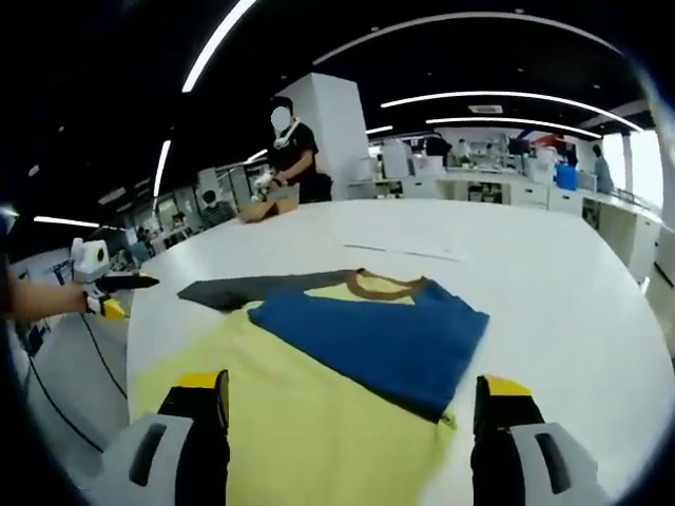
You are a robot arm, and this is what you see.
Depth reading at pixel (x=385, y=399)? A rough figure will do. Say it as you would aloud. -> eighteen centimetres
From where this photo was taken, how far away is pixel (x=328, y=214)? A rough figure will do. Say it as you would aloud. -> ninety-seven centimetres
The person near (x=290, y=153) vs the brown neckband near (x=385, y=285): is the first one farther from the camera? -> yep
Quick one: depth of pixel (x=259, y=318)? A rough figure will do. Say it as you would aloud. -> thirty-one centimetres
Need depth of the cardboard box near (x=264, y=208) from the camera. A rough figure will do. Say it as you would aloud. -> one hundred twenty centimetres
